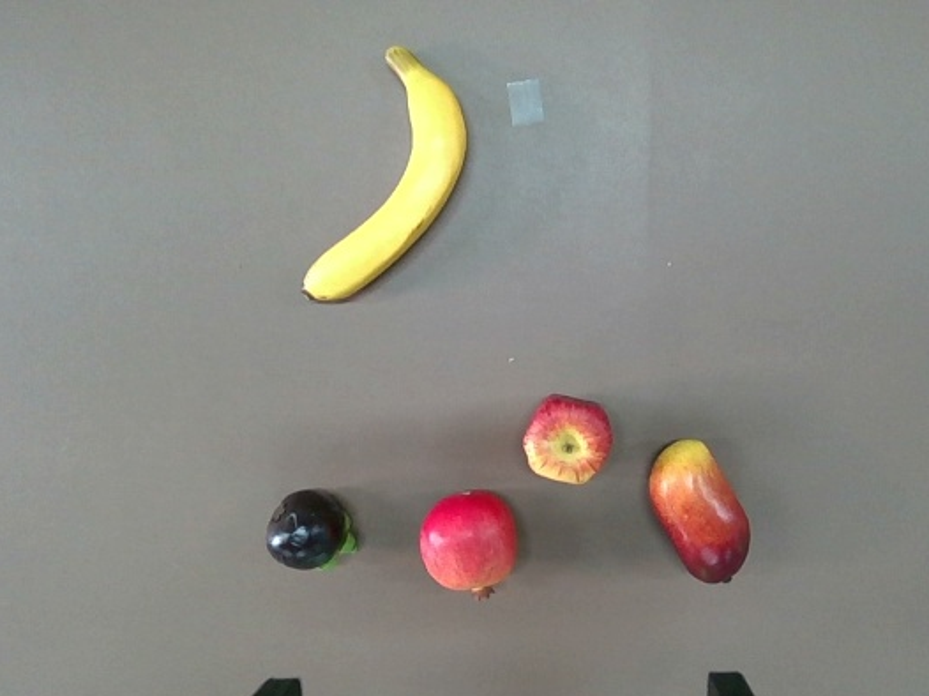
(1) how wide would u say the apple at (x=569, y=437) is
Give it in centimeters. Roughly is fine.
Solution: approximately 6 centimeters
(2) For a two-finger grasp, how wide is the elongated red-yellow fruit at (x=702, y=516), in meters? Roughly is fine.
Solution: approximately 0.06 meters
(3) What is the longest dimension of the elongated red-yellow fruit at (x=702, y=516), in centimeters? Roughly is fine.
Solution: approximately 11 centimeters
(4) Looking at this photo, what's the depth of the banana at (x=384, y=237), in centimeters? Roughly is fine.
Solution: approximately 49 centimeters
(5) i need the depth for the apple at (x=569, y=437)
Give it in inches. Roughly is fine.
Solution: approximately 20 inches
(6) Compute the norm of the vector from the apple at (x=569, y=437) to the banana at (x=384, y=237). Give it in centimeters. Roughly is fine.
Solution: approximately 20 centimeters
